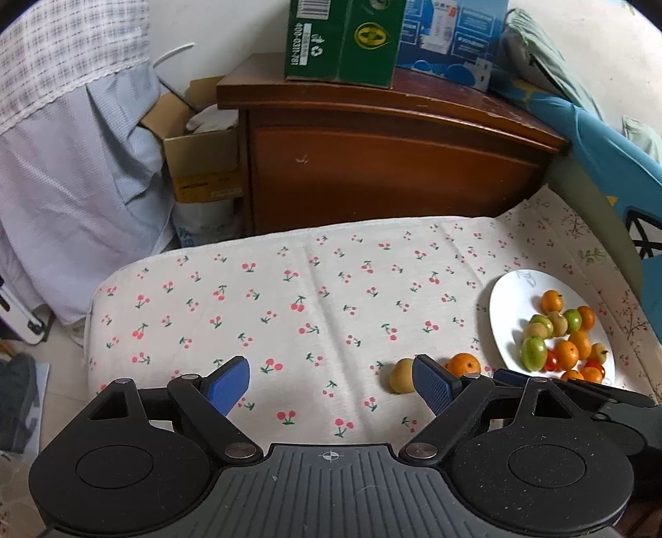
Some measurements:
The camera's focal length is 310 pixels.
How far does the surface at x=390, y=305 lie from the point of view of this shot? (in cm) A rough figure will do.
30 cm
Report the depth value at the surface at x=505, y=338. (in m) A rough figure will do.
0.28 m
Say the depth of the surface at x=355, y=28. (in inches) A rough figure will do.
9 in
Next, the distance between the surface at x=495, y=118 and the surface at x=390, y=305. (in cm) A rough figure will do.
27 cm
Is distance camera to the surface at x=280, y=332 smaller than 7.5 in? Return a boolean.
False
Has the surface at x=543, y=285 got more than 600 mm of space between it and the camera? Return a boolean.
False
